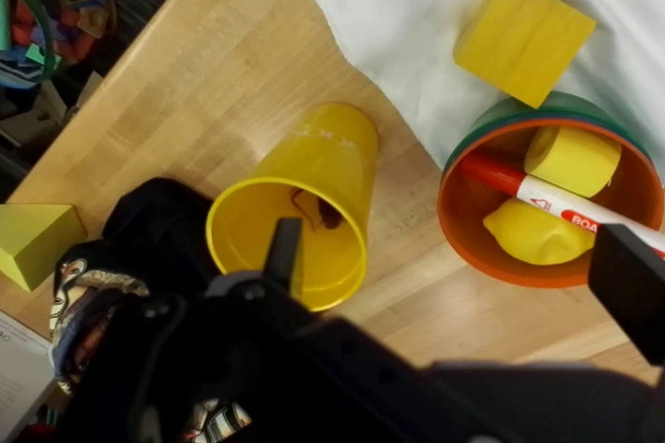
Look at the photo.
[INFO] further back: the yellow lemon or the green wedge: green wedge
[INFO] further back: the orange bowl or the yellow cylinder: orange bowl
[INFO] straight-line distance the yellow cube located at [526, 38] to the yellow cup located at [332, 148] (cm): 12
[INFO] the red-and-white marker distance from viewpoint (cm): 30
